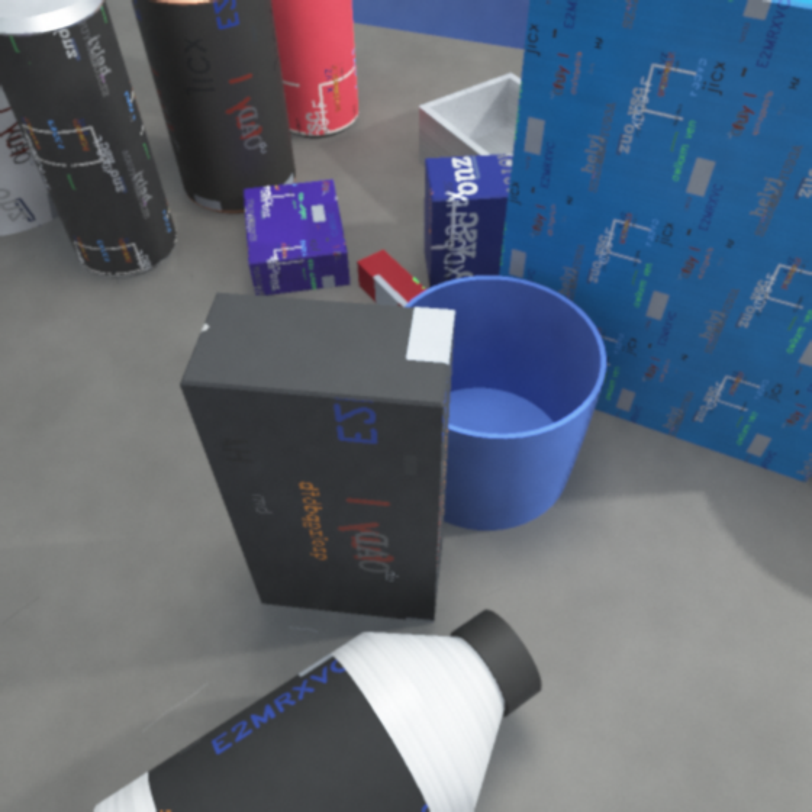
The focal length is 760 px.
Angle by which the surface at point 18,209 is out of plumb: 10 degrees
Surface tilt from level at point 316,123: 90 degrees
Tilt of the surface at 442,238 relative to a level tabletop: 90 degrees
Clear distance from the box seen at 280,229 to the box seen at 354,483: 5.4 in
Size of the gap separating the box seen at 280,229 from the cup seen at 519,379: 3.4 in
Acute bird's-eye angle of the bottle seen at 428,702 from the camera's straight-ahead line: 57 degrees
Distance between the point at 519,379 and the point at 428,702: 6.6 in
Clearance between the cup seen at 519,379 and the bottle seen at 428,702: 1.8 in
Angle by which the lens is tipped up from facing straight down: 39 degrees
